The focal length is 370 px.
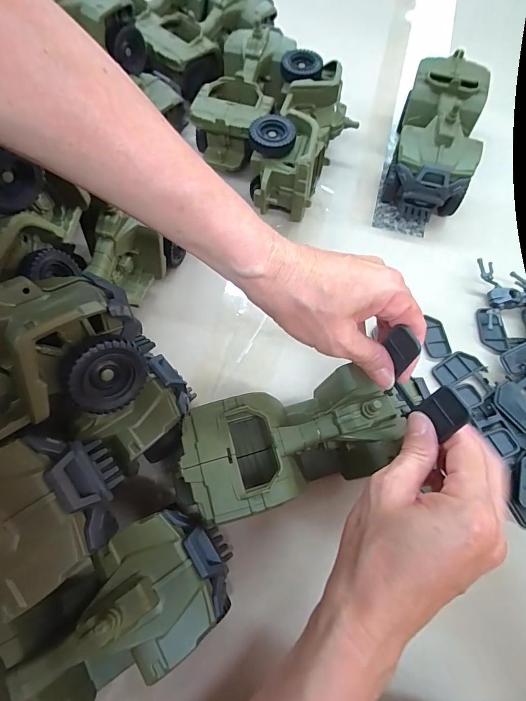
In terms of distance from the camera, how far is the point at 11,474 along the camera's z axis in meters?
0.187

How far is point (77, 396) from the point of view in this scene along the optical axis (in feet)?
0.645

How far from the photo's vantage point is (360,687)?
6.54 inches

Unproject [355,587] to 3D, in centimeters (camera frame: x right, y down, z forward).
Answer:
(4.4, 11.3, 17.6)

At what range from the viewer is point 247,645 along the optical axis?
258 millimetres

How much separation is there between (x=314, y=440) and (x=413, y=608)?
0.110m

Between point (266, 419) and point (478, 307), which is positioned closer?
point (266, 419)

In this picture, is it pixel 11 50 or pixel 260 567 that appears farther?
pixel 260 567

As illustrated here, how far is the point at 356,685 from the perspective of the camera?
165 millimetres

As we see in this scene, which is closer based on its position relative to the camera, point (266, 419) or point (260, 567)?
point (266, 419)

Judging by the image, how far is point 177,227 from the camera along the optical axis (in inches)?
7.27

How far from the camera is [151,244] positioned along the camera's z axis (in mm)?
331

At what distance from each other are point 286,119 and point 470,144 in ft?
0.601

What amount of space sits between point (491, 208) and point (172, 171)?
0.398 meters

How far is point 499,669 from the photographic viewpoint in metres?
0.261

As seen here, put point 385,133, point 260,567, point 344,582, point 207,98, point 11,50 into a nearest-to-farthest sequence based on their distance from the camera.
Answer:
point 11,50, point 344,582, point 260,567, point 207,98, point 385,133

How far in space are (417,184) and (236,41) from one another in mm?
270

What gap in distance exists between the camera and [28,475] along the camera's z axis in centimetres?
18.7

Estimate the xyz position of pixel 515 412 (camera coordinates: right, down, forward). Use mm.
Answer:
(216, 53, 317)

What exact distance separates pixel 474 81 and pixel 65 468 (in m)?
0.525

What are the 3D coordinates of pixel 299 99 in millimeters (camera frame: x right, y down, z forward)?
(39, -267, 392)

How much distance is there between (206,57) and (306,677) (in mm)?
564

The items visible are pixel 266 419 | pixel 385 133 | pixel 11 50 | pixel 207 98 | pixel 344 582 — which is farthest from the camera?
pixel 385 133
